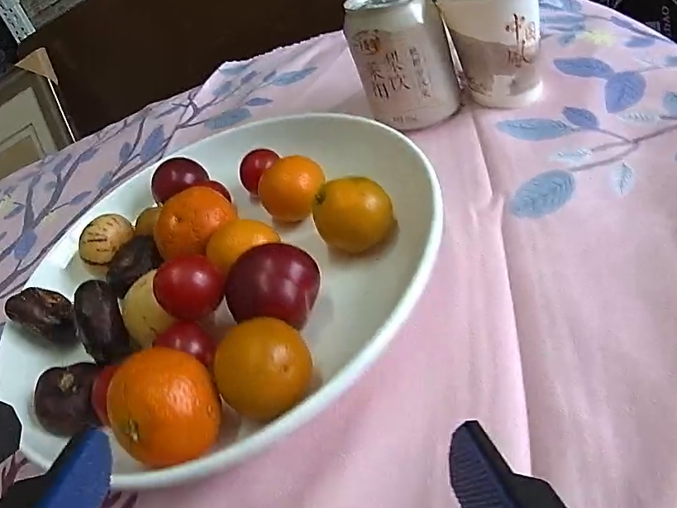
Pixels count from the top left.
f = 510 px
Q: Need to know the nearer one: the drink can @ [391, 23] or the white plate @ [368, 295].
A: It's the white plate.
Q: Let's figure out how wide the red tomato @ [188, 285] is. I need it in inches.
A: About 1.2 inches.
